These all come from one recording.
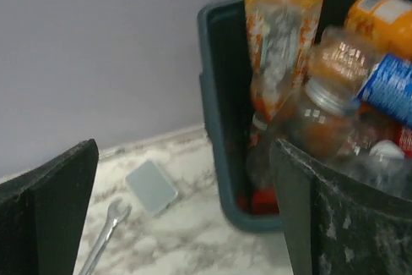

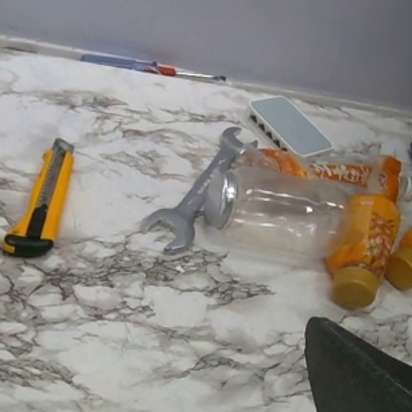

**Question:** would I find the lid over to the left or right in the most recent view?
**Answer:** right

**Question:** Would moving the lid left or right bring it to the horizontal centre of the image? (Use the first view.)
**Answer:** left

